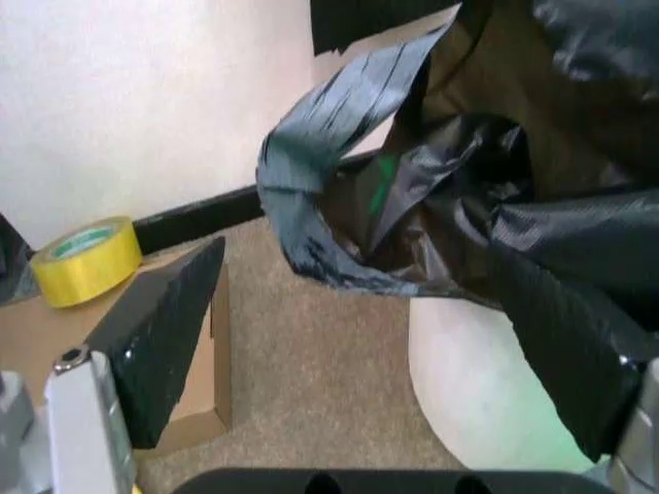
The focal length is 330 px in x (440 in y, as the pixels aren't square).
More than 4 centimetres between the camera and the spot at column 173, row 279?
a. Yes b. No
a
